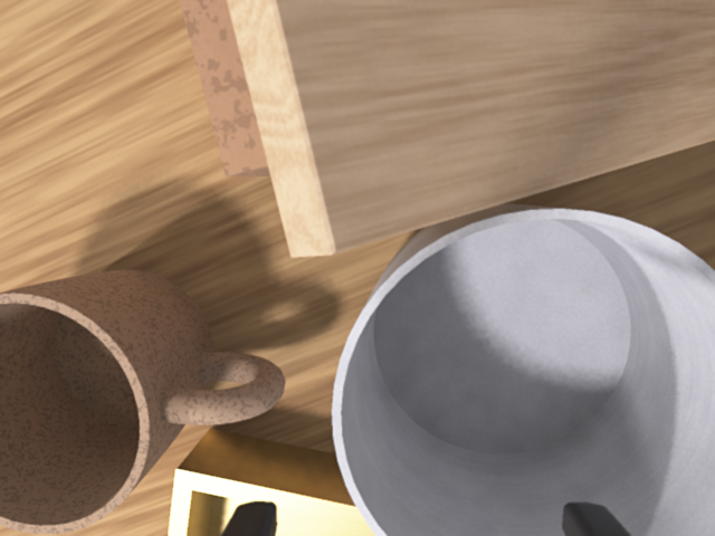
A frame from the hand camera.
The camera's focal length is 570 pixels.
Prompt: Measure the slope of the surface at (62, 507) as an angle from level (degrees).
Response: 89

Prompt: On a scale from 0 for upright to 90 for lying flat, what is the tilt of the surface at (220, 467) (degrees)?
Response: 0

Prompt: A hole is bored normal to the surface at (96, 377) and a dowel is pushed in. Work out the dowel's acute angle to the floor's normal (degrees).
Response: 0

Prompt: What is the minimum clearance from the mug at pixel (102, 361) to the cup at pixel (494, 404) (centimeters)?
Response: 2.3

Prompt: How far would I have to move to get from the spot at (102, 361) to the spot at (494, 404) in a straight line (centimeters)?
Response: 14.7

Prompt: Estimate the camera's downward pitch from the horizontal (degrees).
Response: 79

